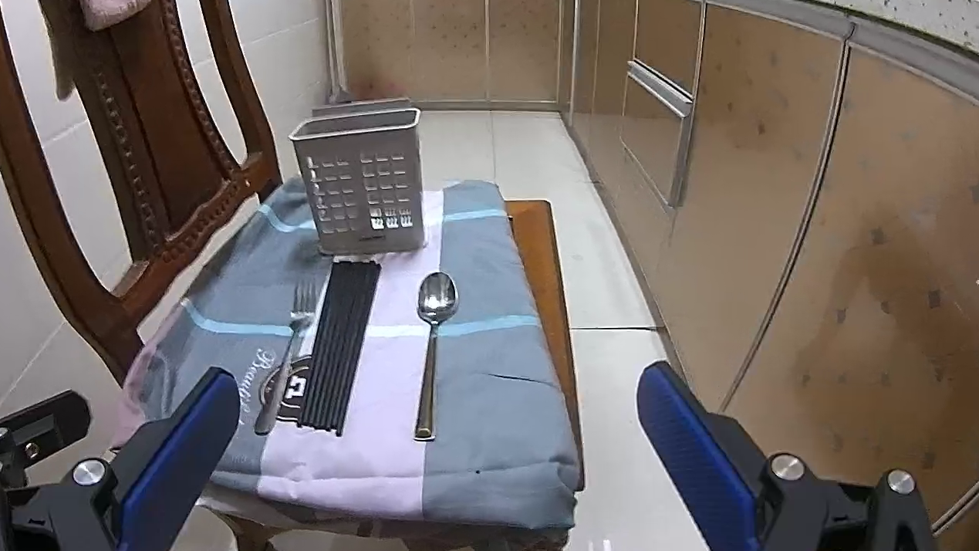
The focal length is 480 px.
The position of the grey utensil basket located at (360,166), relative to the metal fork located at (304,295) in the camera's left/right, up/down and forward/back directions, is 6 cm to the right, 14 cm up and 1 cm forward.
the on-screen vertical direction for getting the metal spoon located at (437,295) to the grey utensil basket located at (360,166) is up
